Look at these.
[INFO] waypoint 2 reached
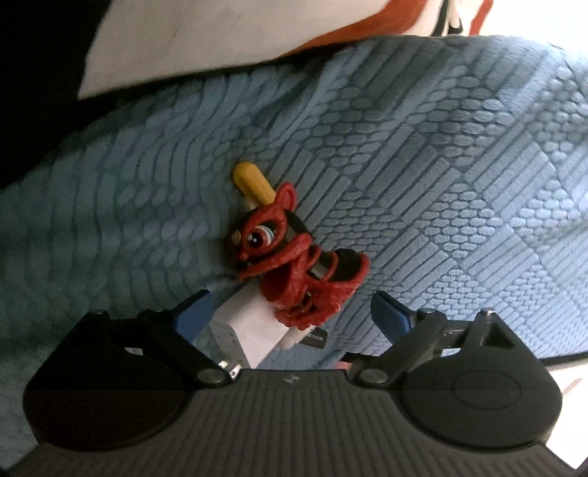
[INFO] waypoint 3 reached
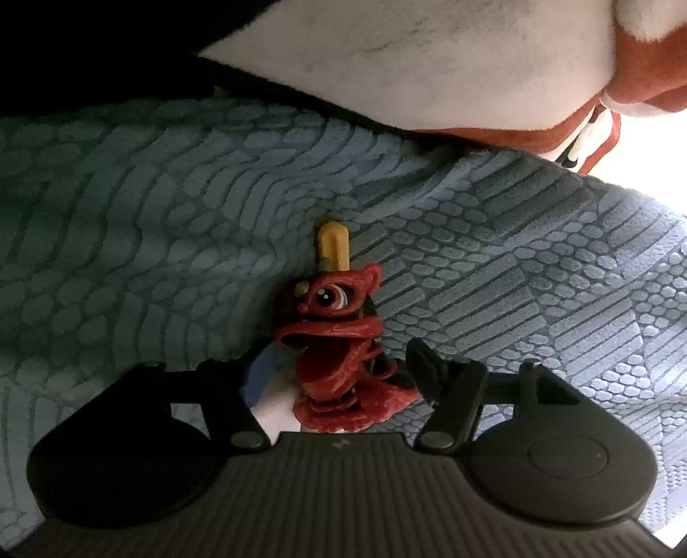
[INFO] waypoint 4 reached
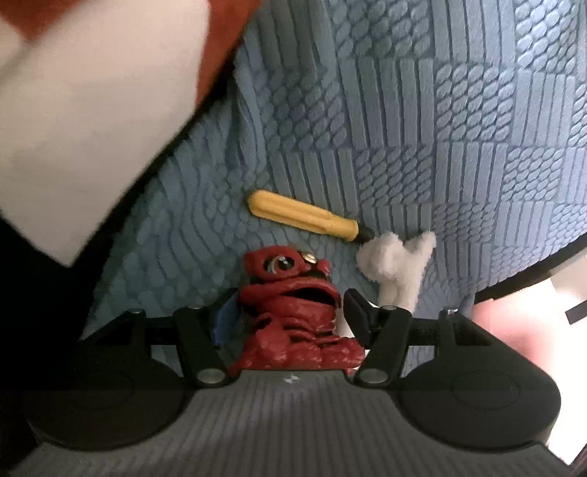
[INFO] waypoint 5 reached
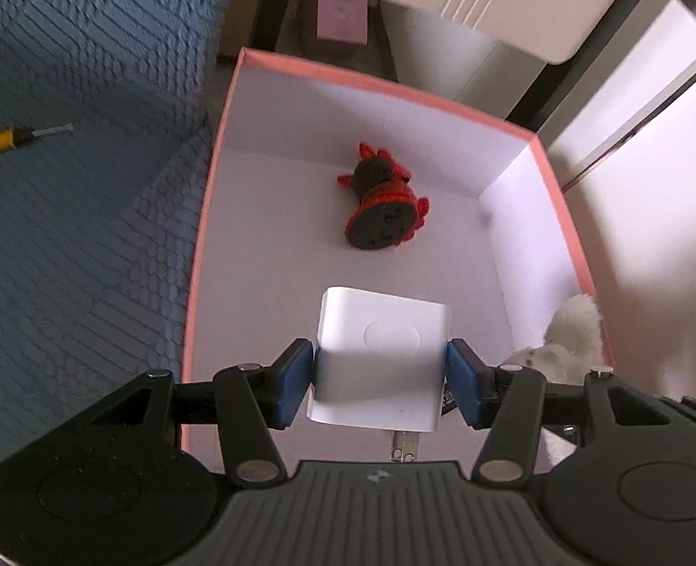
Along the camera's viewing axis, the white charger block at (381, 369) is 5.5 in out.
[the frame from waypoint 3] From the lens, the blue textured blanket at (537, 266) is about 6.8 in away.
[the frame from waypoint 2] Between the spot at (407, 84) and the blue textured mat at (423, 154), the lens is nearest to the spot at (407, 84).
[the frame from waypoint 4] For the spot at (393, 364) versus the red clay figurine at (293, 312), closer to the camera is the spot at (393, 364).
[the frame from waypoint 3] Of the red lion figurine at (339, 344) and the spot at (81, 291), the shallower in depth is the spot at (81, 291).
